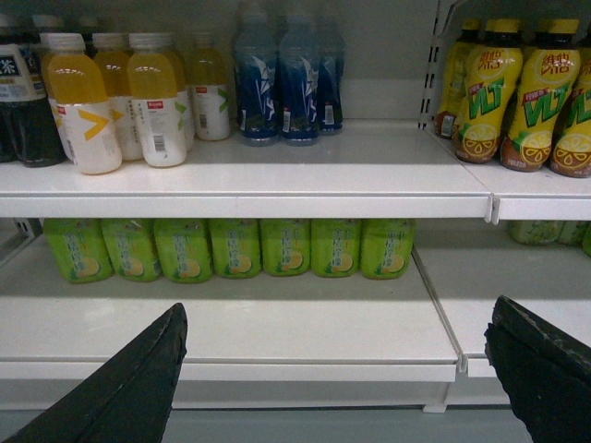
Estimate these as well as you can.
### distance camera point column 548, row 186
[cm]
51.8 centimetres

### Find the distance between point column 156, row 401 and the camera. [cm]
8.2 centimetres

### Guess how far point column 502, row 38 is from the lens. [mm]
519 millimetres

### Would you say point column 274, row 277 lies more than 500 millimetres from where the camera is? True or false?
true

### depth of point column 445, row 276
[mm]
754 millimetres

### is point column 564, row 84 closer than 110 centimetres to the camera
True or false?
true

